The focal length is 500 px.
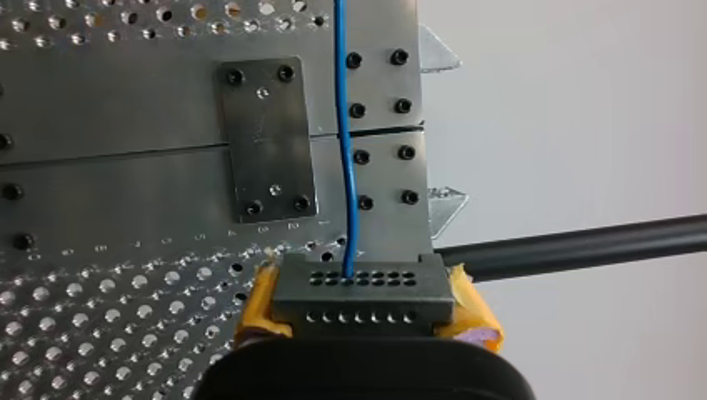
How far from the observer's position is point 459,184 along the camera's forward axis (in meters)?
0.371

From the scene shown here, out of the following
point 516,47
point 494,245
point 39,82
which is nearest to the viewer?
point 39,82

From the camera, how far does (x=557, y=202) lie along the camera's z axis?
1.254 feet

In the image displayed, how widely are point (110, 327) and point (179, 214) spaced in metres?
0.086

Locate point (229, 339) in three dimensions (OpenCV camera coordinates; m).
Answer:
(-0.084, 0.084, 0.336)

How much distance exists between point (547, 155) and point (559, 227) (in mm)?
59

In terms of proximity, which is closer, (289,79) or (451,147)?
(289,79)

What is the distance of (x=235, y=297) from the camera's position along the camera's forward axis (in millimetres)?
332

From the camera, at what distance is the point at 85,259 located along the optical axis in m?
0.315

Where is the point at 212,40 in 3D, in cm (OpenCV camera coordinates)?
(-8.6, -10.4, 30.3)

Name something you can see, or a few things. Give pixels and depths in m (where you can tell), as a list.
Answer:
- perforated table (102,334): 0.324 m
- blue cable (345,150)
- dark connector (362,284)

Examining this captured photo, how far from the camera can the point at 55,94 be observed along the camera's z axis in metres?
0.298

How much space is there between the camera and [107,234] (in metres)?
0.314

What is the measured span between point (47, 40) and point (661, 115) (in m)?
0.415

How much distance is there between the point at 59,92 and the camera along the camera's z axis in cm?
29.8

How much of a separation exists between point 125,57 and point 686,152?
0.400 meters

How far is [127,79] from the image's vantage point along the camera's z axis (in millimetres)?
301

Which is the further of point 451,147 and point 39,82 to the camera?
point 451,147
